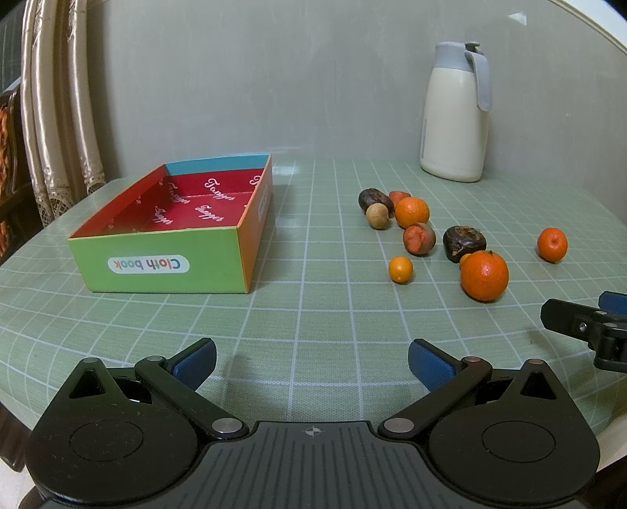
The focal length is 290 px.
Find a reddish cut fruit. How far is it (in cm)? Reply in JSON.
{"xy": [419, 235], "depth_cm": 25.7}
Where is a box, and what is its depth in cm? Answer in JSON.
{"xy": [183, 248], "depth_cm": 19.6}
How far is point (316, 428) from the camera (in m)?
0.06
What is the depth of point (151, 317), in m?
0.20
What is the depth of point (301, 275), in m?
0.25
